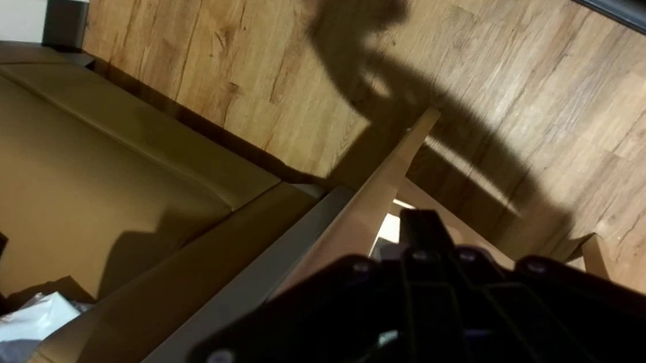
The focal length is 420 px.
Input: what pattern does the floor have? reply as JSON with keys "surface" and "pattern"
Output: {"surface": "floor", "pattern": "wood grain planks"}
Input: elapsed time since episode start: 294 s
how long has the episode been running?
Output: It's been running for 294 s.
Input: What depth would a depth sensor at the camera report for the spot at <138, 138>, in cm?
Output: 83.2
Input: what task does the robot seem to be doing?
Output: It's not clear from one frame, but it seems to be working around open cardboard boxes.
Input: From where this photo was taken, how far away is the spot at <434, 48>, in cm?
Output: 89.3
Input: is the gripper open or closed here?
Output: Can't tell, the dark hardware at the bottom is too shadowed to make out whether it's open or closed.
